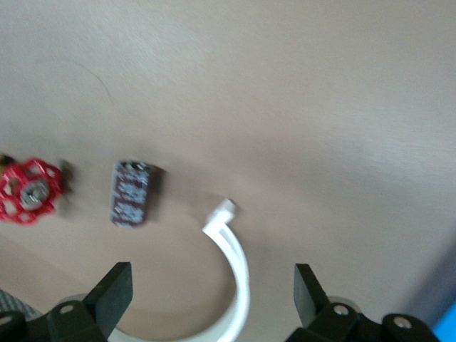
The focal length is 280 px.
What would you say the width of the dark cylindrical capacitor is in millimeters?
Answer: About 26 mm
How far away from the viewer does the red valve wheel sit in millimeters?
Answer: About 197 mm
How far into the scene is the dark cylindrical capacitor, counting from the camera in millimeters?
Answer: About 204 mm
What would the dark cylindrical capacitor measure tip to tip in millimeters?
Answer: About 51 mm
